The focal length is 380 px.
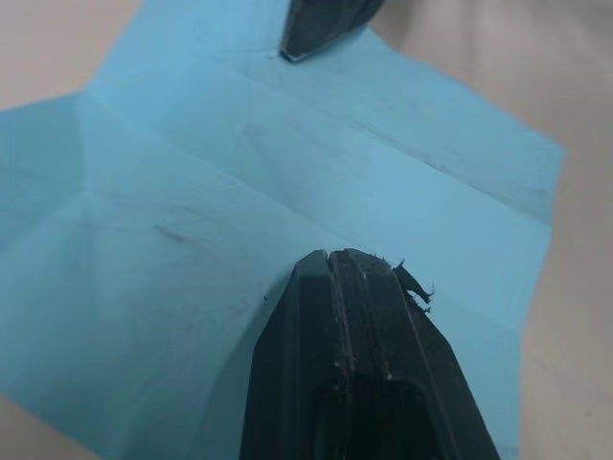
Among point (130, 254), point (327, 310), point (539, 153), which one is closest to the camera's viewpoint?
point (327, 310)

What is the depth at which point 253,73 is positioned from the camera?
122mm

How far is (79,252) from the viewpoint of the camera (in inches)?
3.50

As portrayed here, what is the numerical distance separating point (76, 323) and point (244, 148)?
62mm

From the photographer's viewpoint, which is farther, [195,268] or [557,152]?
[557,152]

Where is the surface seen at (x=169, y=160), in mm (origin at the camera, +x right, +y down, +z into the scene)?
(-38, -19, 104)

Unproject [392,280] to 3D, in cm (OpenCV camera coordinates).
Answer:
(1.6, 1.0, 7.2)

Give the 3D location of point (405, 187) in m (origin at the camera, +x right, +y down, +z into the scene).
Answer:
(0.030, -0.013, 0.114)

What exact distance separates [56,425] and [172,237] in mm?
45

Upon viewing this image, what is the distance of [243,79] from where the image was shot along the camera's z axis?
12.0cm

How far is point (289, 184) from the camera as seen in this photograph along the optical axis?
10.8 cm

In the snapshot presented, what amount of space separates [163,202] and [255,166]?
2.7cm

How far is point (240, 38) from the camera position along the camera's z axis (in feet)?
0.406

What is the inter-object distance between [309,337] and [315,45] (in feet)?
0.285

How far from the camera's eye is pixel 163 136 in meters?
0.107

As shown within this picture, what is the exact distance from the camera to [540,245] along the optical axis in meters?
0.112

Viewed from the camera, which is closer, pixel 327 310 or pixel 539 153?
pixel 327 310

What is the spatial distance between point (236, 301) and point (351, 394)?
4.3 centimetres

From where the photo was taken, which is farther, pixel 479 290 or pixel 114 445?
pixel 479 290

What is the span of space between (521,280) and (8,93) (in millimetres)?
148

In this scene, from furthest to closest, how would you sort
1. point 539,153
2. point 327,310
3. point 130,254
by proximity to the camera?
1. point 539,153
2. point 130,254
3. point 327,310

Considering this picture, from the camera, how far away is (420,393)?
55mm

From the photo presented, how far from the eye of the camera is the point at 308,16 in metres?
0.107
